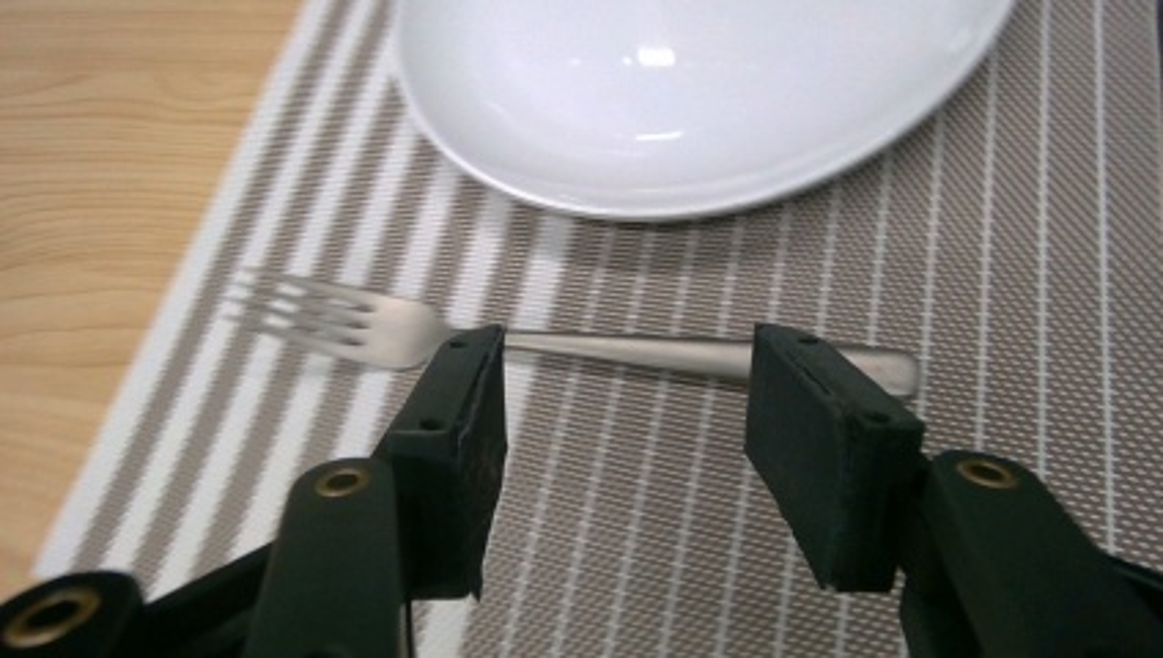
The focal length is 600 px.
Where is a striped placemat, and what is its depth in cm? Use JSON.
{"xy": [1043, 357], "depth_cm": 14.5}
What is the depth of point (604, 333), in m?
0.174
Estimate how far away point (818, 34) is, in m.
0.189
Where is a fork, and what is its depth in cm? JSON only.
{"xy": [549, 338], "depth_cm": 17.6}
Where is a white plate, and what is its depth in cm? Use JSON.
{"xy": [687, 94], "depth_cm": 19.4}
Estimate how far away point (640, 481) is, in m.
0.157
